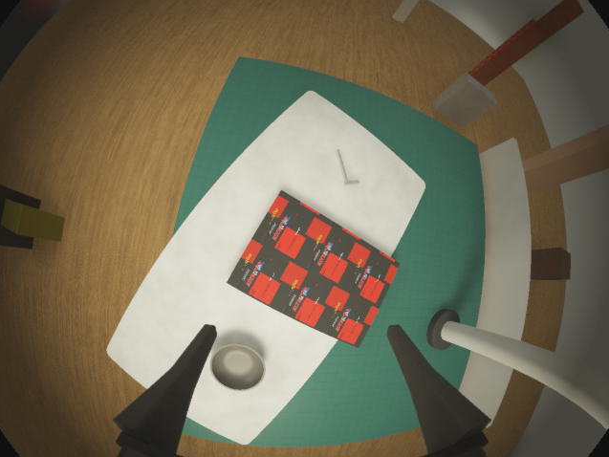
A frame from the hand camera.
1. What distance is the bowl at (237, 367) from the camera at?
303 mm
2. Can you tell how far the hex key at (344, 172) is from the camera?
383 mm
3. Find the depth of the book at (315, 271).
339 mm
